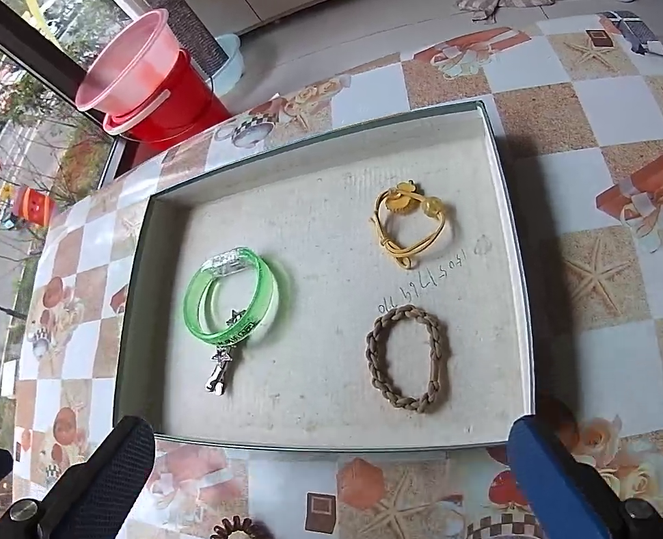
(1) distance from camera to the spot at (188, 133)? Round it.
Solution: 49 in.
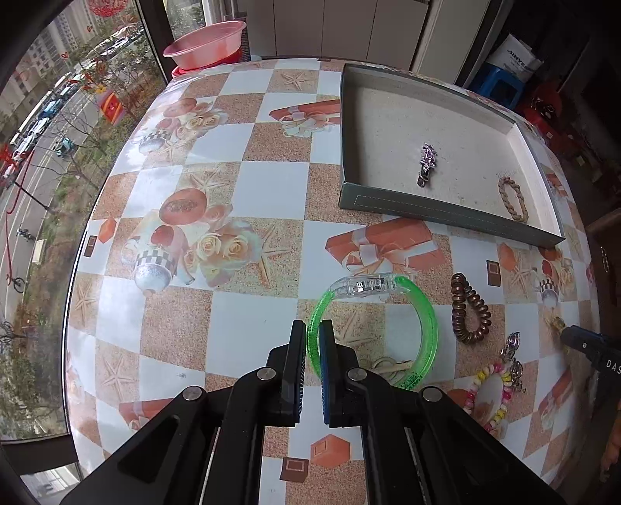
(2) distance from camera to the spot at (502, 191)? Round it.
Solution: 8 in.
